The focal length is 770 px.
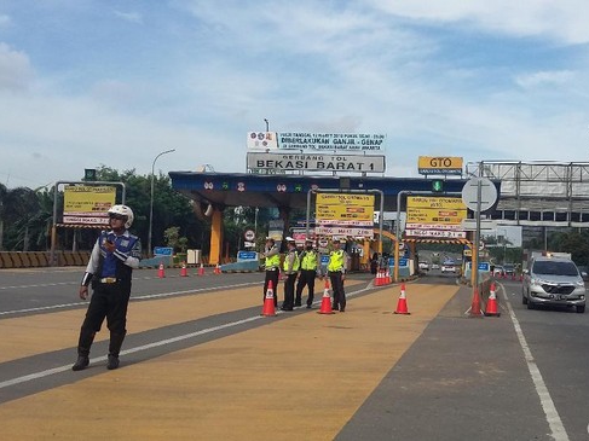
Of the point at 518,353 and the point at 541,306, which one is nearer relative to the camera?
the point at 518,353

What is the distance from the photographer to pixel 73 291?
23028 mm

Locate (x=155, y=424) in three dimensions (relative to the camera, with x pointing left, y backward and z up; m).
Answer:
(1.22, -6.86, -1.80)

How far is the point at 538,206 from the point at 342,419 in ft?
190

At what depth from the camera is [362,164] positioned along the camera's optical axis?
51564 millimetres

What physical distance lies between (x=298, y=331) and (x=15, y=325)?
5.08 m

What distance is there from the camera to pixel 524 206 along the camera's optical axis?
6260 cm

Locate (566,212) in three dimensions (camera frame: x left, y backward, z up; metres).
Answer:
(-22.56, -63.09, 0.70)

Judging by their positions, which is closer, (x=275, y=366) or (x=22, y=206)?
(x=275, y=366)

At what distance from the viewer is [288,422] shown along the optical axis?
23.1ft

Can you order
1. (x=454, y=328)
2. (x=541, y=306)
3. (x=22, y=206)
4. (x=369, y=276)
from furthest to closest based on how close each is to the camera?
(x=22, y=206) > (x=369, y=276) > (x=541, y=306) > (x=454, y=328)

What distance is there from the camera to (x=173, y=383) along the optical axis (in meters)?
8.81

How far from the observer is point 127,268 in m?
9.66

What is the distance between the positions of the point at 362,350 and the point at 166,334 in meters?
3.71

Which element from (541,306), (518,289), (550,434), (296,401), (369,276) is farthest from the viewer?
(369,276)

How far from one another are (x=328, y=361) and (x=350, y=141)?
42.1 metres

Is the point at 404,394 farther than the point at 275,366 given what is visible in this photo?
No

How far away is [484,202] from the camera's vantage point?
17.5m

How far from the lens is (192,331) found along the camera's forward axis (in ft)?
46.5

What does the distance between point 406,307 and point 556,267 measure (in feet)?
20.6

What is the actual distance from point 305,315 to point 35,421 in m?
11.2

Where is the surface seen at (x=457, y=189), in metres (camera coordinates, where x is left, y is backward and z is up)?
(-10.41, -48.85, 2.01)

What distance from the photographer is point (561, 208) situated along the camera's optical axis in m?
62.5
